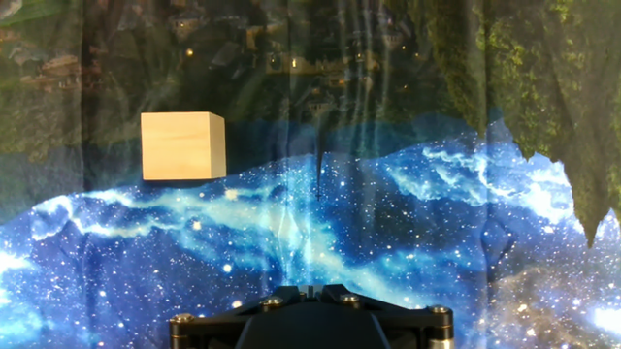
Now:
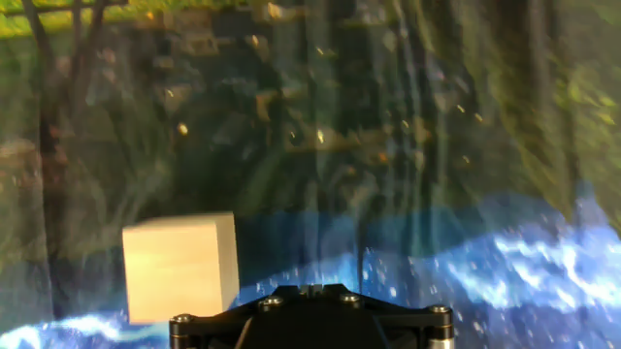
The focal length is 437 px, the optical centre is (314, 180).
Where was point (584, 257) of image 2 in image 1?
[492, 165]
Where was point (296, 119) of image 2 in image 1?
[276, 49]
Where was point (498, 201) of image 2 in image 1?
[427, 119]
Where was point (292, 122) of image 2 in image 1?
[273, 51]
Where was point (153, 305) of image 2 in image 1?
[162, 170]
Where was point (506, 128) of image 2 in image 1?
[436, 63]
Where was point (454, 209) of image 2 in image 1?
[393, 124]
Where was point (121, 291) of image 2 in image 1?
[136, 171]
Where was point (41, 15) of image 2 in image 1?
out of view
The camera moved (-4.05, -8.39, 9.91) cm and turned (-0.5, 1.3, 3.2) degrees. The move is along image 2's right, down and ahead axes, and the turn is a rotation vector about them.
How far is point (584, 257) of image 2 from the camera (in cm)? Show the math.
Match in image 1: (492, 165)
Lens distortion: small
With the camera's turn undone = (492, 165) rotated by (0.5, -1.3, -3.2) degrees = (479, 152)
Disparity in x = 479 - 584 = -105 px
Pixels from centre = 479 - 314 = 165 px
Depth = (focal length * move right - pixels from centre * move ahead) / disparity = (437 * (-4.05) - 165 * 9.91) / (-105) = (-1769.85 - 1635.15) / (-105) = -3405 / (-105) = 32.4 cm
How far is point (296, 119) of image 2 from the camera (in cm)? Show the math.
Match in image 1: (276, 49)
Lens distortion: small
With the camera's turn undone = (276, 49) rotated by (0.5, -1.3, -3.2) degrees = (258, 47)
Disparity in y = 47 - 119 = -72 px
Pixels from centre = 47 - 180 = -133 px
Depth = (focal length * move down - pixels from centre * move ahead) / disparity = (437 * (-8.39) - (-133) * 9.91) / (-72) = (-3666.43 - (-1318.03)) / (-72) = -2348.4 / (-72) = 32.6 cm
